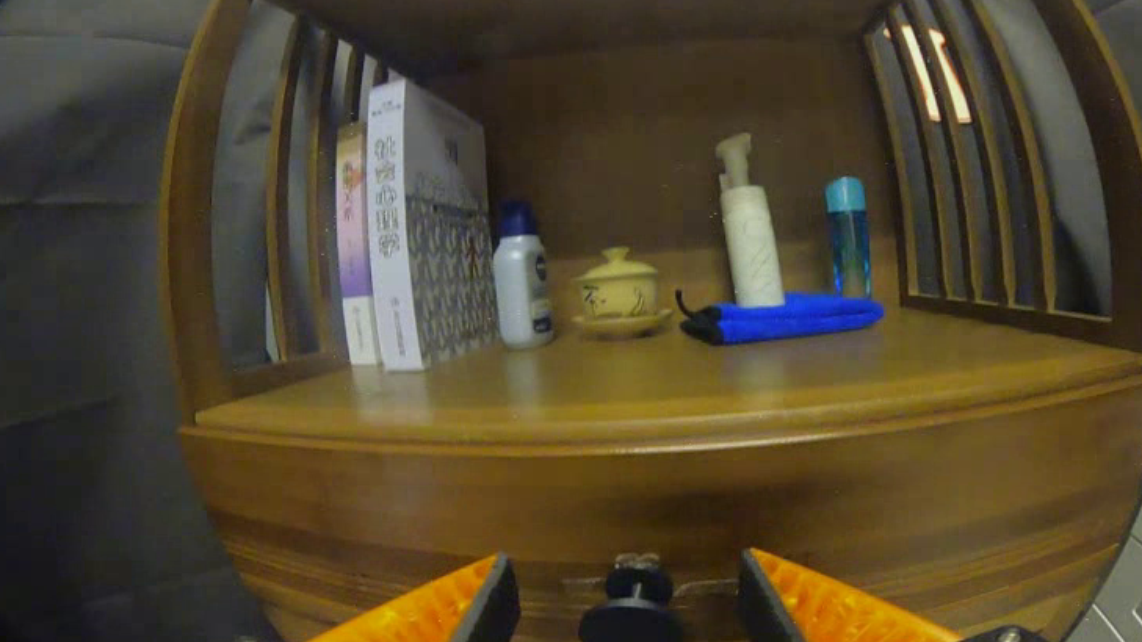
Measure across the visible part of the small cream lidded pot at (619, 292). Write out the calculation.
True span ~ 6.7 cm
Edge pixels: (577, 292), (660, 292)
Span in pixels = 660 - 577 = 83 px
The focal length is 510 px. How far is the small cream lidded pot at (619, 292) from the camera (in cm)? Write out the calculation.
Depth = focal length * true span / span in pixels = 510 * 6.7 / 83 = 41.2 cm
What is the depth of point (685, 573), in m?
0.19
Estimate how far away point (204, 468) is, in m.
0.22
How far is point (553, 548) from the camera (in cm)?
19.5
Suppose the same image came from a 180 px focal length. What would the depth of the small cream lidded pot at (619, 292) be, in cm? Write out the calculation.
Depth = focal length * true span / span in pixels = 180 * 6.7 / 83 = 14.5 cm
